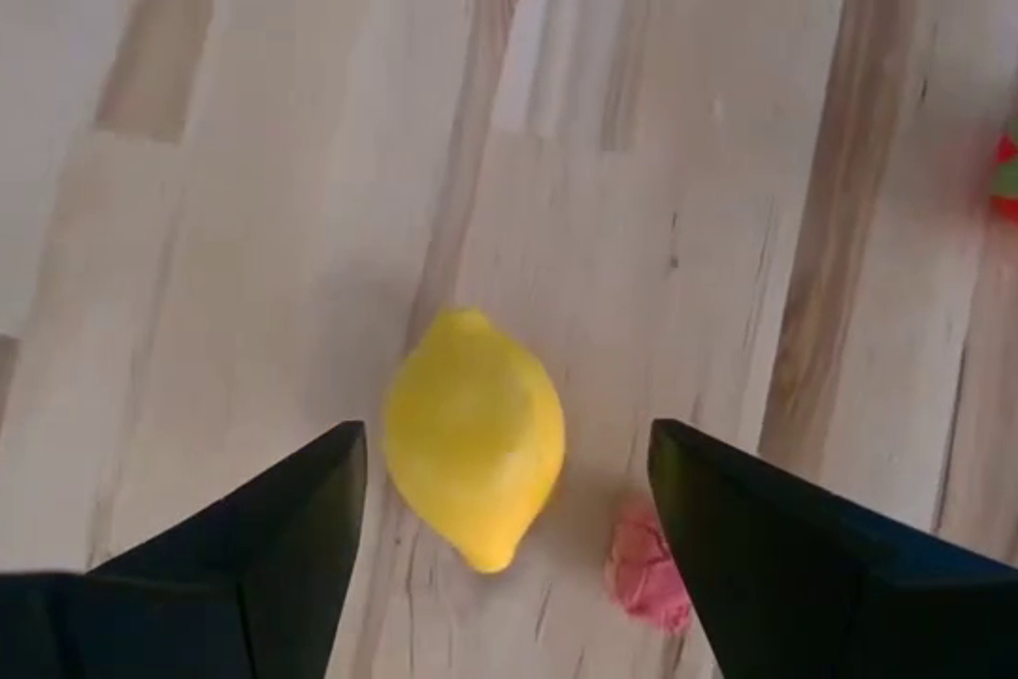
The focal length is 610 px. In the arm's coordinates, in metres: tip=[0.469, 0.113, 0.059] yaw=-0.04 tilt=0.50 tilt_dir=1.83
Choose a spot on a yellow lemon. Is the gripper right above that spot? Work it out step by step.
Yellow lemon: at (476, 438)
Where the gripper would land: (522, 442)
Gap right in the image ≈ -0.010 m
Gap up in the image ≈ 0.001 m
Image right, in the arm's axes = (cos(yaw), sin(yaw)) = (cos(-0.04), sin(-0.04)) = (0.999, -0.040)
Image up, in the arm's axes = (-sin(yaw), cos(yaw)) = (0.040, 0.999)
Move = gap right × image right + gap up × image up = -0.010 × (0.999, -0.040) + 0.001 × (0.040, 0.999) = (-0.010, 0.001) m
Target = tip + move = (0.469, 0.113) + (-0.010, 0.001) = (0.459, 0.114) m
Length of the move = √((-0.010)² + 0.001²) = 0.010 m
Lined up (within 0.02 m)? 0.010 < 0.02, so yes
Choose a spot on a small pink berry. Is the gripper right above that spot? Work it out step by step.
Small pink berry: at (651, 564)
Where the gripper would land: (522, 442)
Gap right in the image ≈ 0.028 m
Gap up in the image ≈ -0.029 m
Image right, in the arm's axes = (cos(yaw), sin(yaw)) = (cos(-0.04), sin(-0.04)) = (0.999, -0.040)
Image up, in the arm's axes = (-sin(yaw), cos(yaw)) = (0.040, 0.999)
Move = gap right × image right + gap up × image up = 0.028 × (0.999, -0.040) + (-0.029) × (0.040, 0.999) = (0.027, -0.030) m
Target = tip + move = (0.469, 0.113) + (0.027, -0.030) = (0.496, 0.083) m
Length of the move = √(0.027² + (-0.030)²) = 0.040 m
Lined up (within 0.02 m)? 0.040 ≥ 0.02, so no
